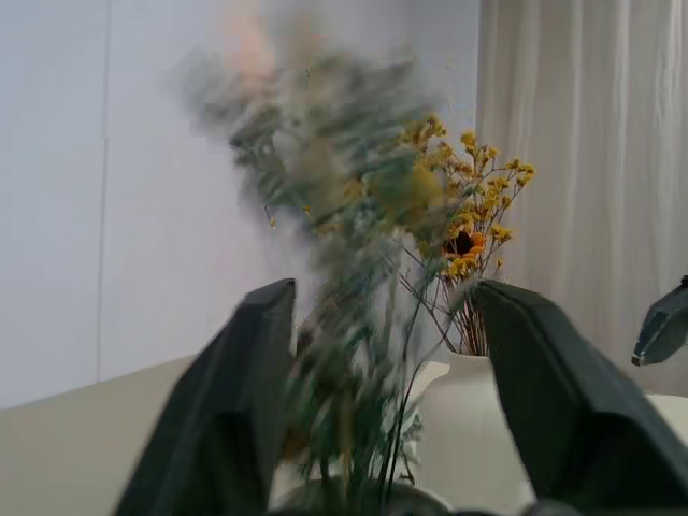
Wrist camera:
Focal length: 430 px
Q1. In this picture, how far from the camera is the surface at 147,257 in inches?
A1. 26.8 in

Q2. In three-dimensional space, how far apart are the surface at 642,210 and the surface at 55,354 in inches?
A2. 58.3 in

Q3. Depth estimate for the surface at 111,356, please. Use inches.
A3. 24.9 in

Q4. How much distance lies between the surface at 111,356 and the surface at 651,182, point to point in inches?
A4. 57.2 in

